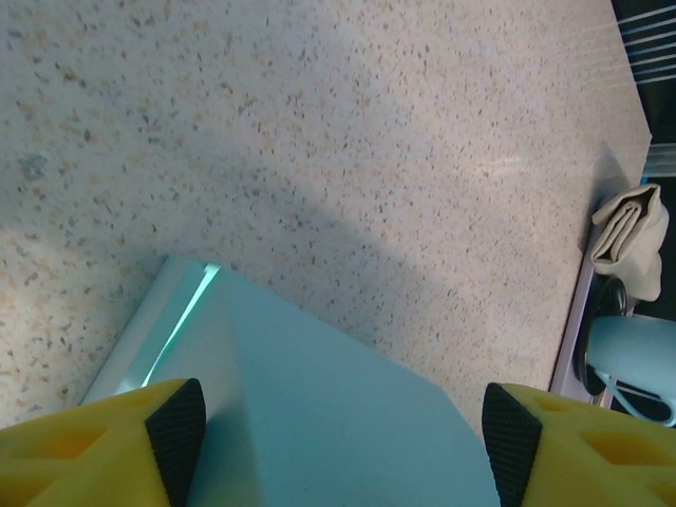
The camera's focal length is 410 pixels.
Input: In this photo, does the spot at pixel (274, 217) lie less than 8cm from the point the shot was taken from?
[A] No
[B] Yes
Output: A
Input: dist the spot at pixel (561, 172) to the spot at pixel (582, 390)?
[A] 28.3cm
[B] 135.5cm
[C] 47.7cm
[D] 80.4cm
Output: A
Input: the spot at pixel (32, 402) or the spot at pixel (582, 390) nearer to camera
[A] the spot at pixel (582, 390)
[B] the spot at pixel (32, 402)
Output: B
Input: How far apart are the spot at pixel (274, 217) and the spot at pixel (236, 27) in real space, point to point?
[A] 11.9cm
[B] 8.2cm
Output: B
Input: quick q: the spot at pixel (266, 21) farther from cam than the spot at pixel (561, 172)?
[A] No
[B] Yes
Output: A
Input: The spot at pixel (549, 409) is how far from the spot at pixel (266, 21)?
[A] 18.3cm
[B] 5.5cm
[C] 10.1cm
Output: A
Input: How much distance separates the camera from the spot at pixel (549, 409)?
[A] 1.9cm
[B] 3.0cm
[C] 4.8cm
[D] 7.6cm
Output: D
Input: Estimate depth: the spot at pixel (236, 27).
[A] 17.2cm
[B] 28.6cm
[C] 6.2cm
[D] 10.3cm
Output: A
